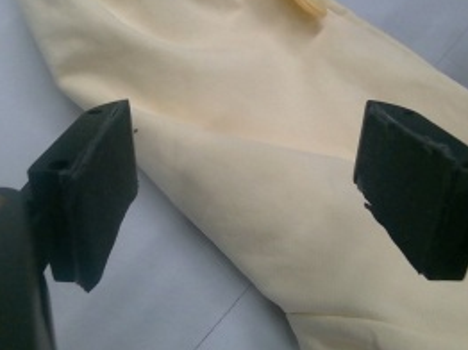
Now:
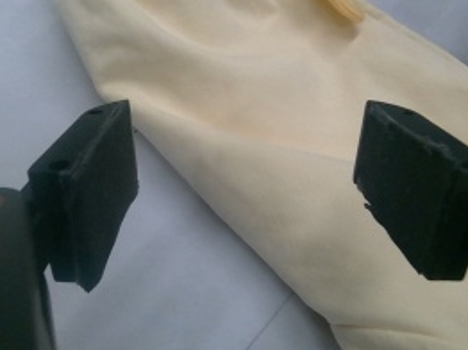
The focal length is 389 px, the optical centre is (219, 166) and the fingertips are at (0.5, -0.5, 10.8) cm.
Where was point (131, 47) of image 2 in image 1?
[88, 39]
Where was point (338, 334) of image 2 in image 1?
[293, 323]
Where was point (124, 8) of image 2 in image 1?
[82, 1]
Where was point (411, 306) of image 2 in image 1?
[361, 292]
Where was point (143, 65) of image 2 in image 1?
[102, 58]
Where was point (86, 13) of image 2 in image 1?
[44, 6]
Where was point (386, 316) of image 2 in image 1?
[338, 303]
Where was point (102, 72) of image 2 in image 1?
[61, 65]
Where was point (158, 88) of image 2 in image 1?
[118, 82]
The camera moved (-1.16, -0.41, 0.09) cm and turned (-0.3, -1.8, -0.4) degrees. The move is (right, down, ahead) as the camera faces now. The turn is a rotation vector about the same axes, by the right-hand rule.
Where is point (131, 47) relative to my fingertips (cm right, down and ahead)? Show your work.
Match in image 1: (88, 39)
Lens distortion: small
Corrected for the turn = (88, 39) rotated by (0.3, 1.8, 0.4) degrees = (102, 37)
Disparity in x = 102 - 131 = -29 px
Pixels from centre = 102 - 219 = -117 px
Depth = (focal length * move right - pixels from centre * move ahead) / disparity = (389 * (-1.16) - (-117) * 0.09) / (-29) = (-451.24 - (-10.53)) / (-29) = -440.71 / (-29) = 15.2 cm
Right of the camera = (x - centre x) * depth / focal length = (131 - 219) * 15.2 / 389 = -3.4 cm
Down from the camera = (y - centre y) * depth / focal length = (47 - 166) * 15.2 / 389 = -4.6 cm
Offset = (right, down, depth) - fingertips = (-3.4, -4.6, 15.2) - (0.5, -0.5, 10.8) = (-3.9, -4.1, 4.4) cm
If I closed now, would that point be between the fingertips? no
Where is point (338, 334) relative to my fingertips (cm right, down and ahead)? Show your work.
Match in image 1: (293, 323)
Lens distortion: small
Corrected for the turn = (293, 323) rotated by (0.3, 1.8, 0.4) degrees = (304, 322)
Disparity in x = 304 - 338 = -34 px
Pixels from centre = 304 - 219 = 85 px
Depth = (focal length * move right - pixels from centre * move ahead) / disparity = (389 * (-1.16) - 85 * 0.09) / (-34) = (-451.24 - 7.65) / (-34) = -458.89 / (-34) = 13.5 cm
Right of the camera = (x - centre x) * depth / focal length = (338 - 219) * 13.5 / 389 = 4.1 cm
Down from the camera = (y - centre y) * depth / focal length = (334 - 166) * 13.5 / 389 = 5.8 cm
Offset = (right, down, depth) - fingertips = (4.1, 5.8, 13.5) - (0.5, -0.5, 10.8) = (3.6, 6.3, 2.7) cm
If I closed now, would that point be between the fingertips? no
